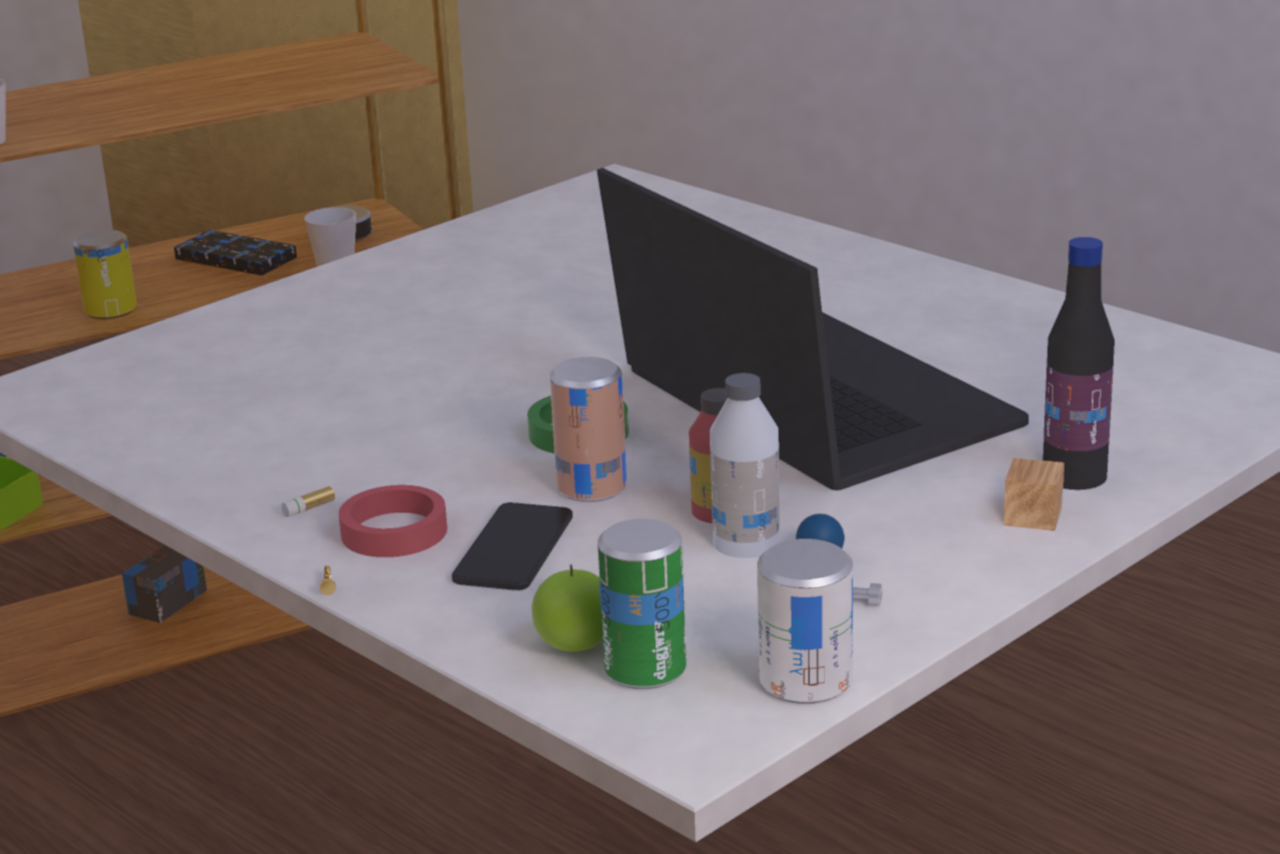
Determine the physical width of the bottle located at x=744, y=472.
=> 0.2 feet.
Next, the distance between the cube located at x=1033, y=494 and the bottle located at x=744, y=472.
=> 0.9 feet.
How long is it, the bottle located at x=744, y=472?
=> 0.5 feet.
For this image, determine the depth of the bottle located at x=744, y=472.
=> 6.2 feet.
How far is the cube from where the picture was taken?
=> 6.3 feet.
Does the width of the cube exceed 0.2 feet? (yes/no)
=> No.
